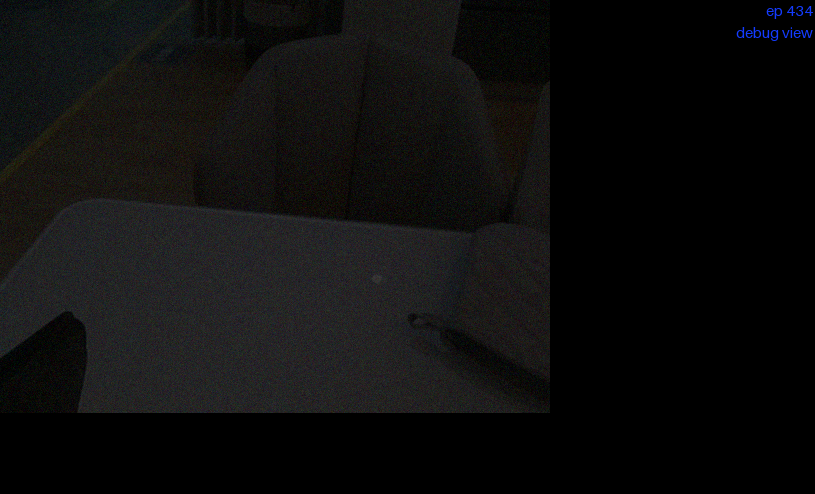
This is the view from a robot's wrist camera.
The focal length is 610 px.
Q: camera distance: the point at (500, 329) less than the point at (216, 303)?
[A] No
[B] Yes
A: B
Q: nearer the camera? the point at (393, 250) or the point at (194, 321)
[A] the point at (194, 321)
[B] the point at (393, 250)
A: A
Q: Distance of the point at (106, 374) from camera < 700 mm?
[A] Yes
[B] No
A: A
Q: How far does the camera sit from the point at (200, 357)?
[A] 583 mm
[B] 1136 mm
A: A
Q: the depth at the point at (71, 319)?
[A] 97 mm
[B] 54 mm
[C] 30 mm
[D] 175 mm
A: A
